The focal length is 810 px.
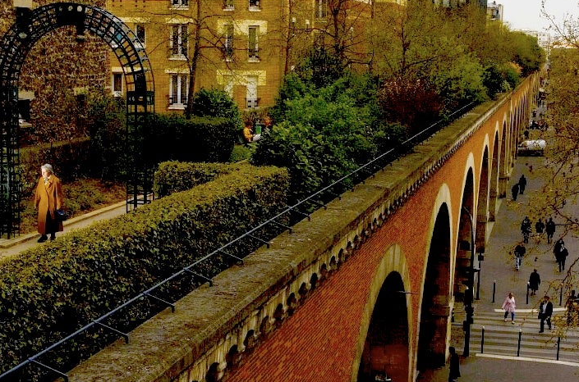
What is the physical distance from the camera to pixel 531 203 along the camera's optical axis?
1792cm

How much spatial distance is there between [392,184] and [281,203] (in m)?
2.79

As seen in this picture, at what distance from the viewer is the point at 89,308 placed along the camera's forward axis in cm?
722

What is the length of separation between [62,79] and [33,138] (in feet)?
7.41

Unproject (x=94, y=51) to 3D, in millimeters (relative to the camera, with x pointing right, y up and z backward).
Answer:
(-5969, 4294, -24899)

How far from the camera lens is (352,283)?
40.3ft

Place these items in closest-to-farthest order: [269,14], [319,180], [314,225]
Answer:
[314,225]
[319,180]
[269,14]

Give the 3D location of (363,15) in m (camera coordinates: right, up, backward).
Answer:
(4.61, 10.94, -50.75)

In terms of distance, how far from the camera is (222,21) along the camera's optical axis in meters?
42.1

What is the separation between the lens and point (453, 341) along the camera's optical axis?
3183cm

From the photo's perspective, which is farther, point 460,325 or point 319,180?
point 460,325

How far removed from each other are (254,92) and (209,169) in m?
30.4

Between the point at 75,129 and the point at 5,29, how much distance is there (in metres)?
4.17

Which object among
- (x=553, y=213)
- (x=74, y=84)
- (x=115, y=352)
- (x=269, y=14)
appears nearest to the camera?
(x=115, y=352)

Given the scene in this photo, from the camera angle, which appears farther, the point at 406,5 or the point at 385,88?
the point at 406,5

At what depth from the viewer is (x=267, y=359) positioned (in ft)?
27.4

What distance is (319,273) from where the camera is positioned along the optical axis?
10.2 meters

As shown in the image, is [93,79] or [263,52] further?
[263,52]

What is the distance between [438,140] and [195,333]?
18305mm

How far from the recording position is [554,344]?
3078 centimetres

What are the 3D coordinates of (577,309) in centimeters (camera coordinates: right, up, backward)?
(523, -215, -1484)

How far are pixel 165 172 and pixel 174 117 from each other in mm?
8013

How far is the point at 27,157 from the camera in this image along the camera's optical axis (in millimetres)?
19257
